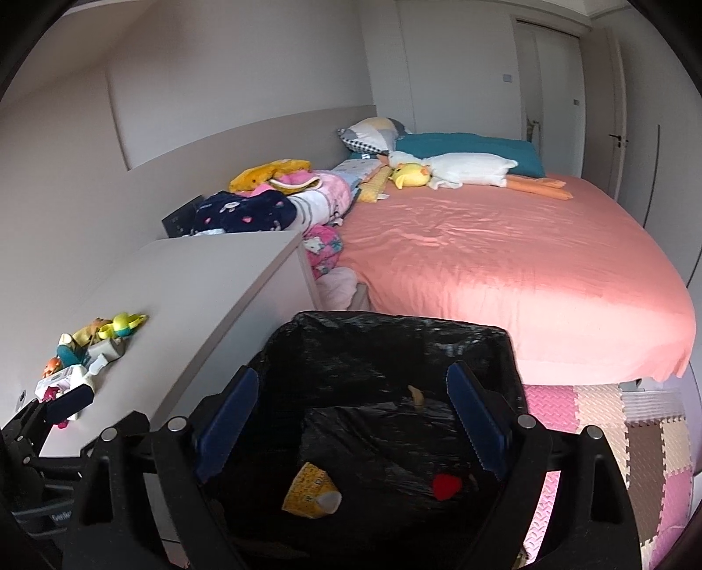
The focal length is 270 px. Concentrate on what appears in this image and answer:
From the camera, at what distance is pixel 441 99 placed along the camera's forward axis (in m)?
2.065

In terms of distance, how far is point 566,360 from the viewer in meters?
0.692

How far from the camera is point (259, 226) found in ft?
1.916

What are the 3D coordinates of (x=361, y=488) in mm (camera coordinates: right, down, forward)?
(14, 310, 352)

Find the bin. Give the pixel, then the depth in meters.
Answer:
[391,333], 0.361 meters

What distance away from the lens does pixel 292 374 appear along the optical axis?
410mm

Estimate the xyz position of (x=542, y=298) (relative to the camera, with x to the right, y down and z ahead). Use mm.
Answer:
(553, 8, 645)

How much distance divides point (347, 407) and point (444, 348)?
22.4 centimetres

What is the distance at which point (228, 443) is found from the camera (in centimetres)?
7.8

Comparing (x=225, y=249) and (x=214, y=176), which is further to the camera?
(x=214, y=176)

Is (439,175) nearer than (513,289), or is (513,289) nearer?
(513,289)

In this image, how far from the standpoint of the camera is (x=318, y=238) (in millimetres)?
789

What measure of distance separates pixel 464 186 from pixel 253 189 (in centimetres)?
107.5

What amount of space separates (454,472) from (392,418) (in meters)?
0.154

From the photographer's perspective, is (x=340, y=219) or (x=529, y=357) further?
(x=340, y=219)

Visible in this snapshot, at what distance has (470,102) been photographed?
6.544 feet

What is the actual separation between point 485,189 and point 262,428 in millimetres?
1428

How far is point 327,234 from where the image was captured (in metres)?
0.812
